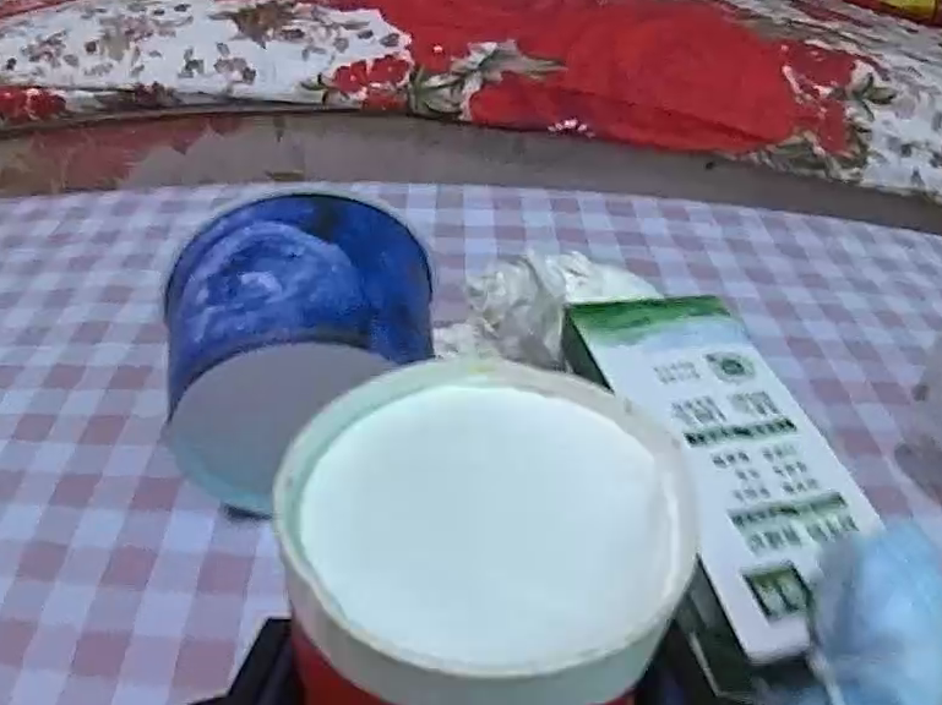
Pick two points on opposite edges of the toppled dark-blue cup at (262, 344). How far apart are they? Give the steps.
True size ≈ 8.2 cm
Edges: (164, 439), (394, 217)
Size in pixels = sqrt((394 - 164)^2 + (439 - 217)^2) = 320 px
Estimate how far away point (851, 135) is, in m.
0.389
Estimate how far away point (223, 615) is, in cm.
18.2
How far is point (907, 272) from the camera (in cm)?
34.3
